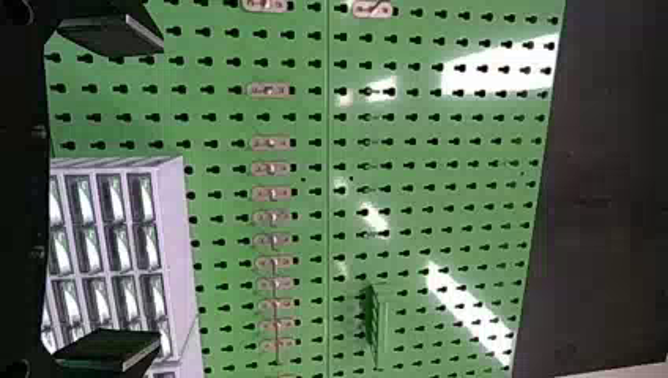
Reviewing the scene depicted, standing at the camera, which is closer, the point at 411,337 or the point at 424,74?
the point at 424,74

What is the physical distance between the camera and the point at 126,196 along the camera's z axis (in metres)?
0.492

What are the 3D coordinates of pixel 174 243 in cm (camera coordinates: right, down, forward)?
(-26.7, 8.8, 57.0)

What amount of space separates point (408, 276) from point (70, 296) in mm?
632

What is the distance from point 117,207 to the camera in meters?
0.491

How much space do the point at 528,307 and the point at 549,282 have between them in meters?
0.090

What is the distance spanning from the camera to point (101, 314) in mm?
523

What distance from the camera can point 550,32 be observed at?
702mm

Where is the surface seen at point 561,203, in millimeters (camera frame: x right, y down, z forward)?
(599, 33, 881)

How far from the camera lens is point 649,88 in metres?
0.840

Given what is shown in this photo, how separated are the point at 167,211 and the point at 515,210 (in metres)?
0.730

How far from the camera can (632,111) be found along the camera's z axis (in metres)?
0.848

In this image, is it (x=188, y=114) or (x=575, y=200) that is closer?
(x=188, y=114)

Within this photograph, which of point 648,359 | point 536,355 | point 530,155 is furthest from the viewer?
point 648,359

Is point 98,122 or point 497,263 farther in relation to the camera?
point 497,263

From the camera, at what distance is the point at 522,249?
80.9 cm

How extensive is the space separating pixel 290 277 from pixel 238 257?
118 millimetres

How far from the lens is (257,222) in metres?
0.690

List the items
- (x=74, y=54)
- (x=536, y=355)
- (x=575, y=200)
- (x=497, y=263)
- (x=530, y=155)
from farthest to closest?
(x=536, y=355), (x=575, y=200), (x=497, y=263), (x=530, y=155), (x=74, y=54)

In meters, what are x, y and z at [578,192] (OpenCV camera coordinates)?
(0.645, 0.004, 0.882)

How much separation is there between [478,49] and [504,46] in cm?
7.1

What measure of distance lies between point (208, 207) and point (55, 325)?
29.3 centimetres

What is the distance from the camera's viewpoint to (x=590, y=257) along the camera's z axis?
937mm
